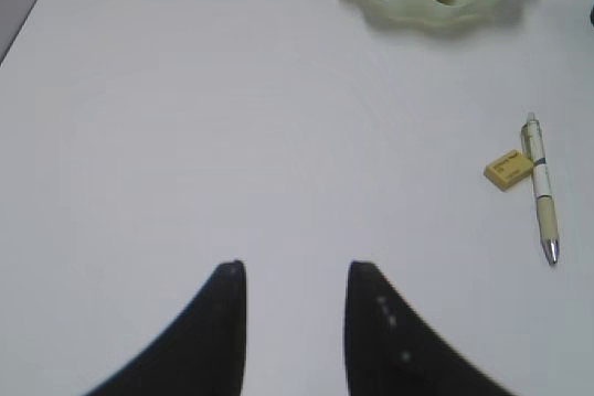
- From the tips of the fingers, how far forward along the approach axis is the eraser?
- The eraser lies ahead of the gripper tips, along the gripper axis, by 29.4cm.
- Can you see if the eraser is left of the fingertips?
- No.
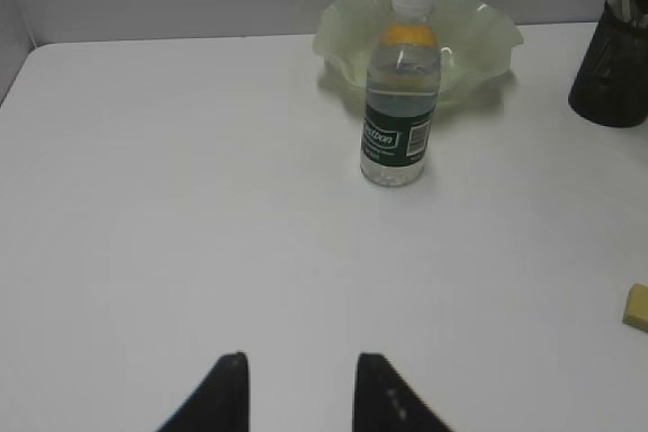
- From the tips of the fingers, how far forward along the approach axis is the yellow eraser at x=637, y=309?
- The yellow eraser at x=637, y=309 lies ahead of the gripper tips, along the gripper axis, by 25.4cm.
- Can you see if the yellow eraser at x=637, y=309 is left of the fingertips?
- No.
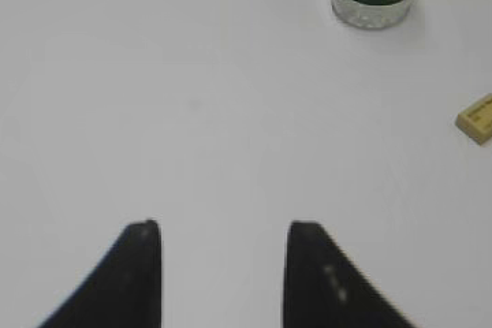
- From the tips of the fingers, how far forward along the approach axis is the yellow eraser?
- The yellow eraser lies ahead of the gripper tips, along the gripper axis, by 29.7cm.
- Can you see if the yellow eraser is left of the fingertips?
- No.
